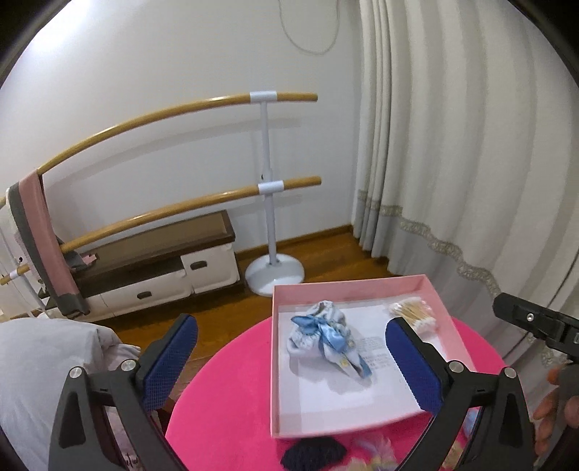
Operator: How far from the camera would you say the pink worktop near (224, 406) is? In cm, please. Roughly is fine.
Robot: About 29 centimeters
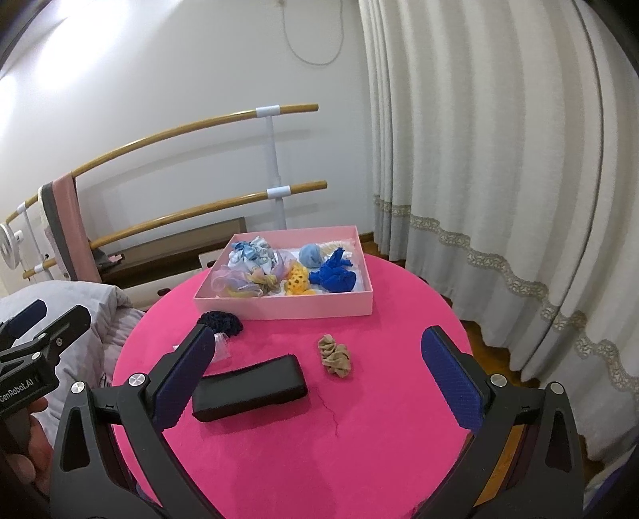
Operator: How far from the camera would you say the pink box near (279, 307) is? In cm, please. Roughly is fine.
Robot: About 37 centimeters
